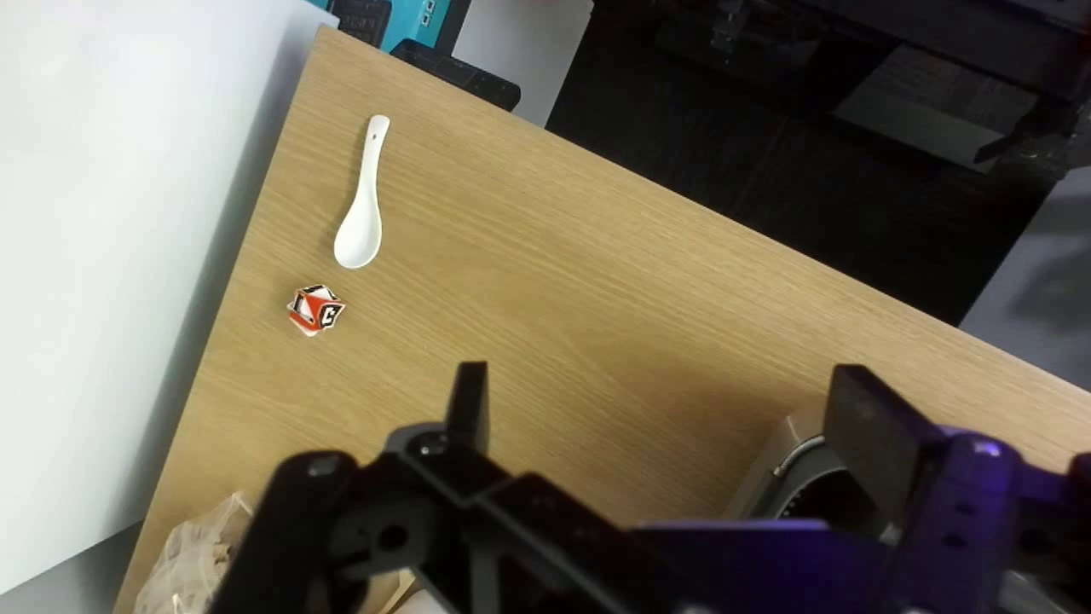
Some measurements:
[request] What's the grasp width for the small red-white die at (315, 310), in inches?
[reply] About 1.7 in
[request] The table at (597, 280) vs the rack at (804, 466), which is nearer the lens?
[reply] The rack
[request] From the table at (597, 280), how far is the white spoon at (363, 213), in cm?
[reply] About 22.3 cm
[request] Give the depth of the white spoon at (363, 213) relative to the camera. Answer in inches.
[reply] About 22.5 in
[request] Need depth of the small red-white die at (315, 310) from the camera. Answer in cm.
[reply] About 58.3 cm
